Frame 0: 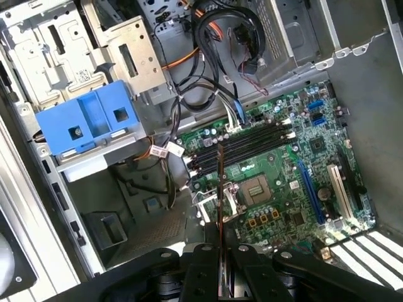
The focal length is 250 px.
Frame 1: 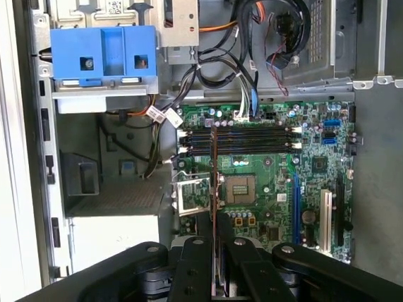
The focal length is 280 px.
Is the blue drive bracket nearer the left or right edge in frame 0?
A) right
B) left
B
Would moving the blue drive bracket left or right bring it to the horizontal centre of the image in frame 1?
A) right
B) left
A
